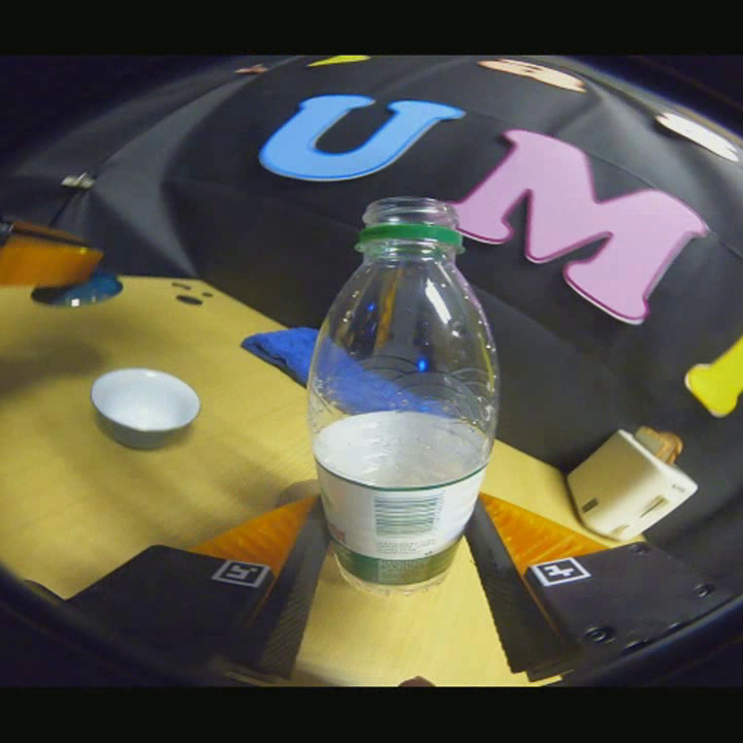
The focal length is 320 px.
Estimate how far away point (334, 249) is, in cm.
46.6
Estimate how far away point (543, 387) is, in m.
0.492
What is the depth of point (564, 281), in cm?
38.6
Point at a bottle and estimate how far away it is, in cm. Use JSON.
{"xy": [401, 373], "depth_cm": 8.8}
